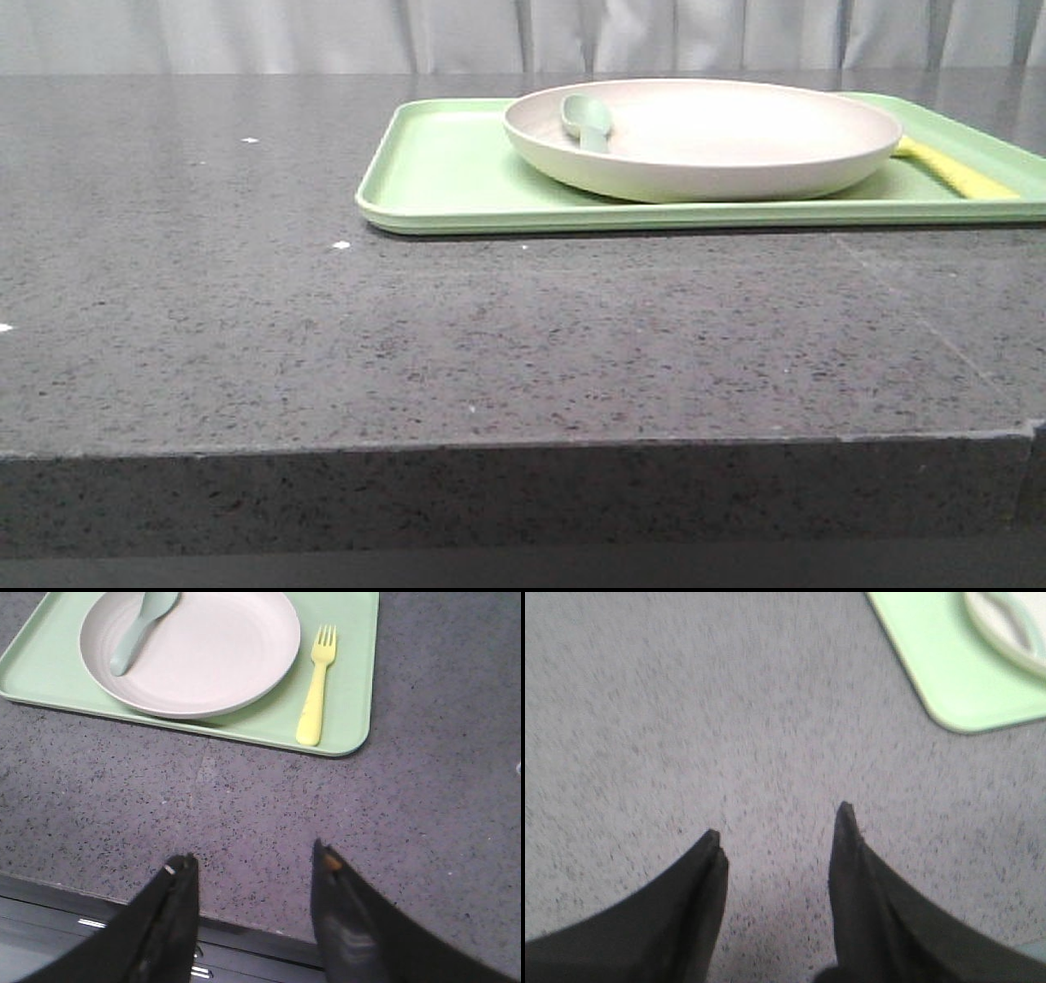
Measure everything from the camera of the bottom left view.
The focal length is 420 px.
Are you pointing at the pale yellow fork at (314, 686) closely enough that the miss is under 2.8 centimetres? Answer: No
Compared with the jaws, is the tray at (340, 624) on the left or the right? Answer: The answer is right.
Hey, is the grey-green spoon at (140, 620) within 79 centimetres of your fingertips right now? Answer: Yes
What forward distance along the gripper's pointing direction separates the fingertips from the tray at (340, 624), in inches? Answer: The tray at (340, 624) is 16.0 inches ahead.
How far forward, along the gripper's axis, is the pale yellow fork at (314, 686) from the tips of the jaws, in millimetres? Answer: 322 millimetres from the fingertips.
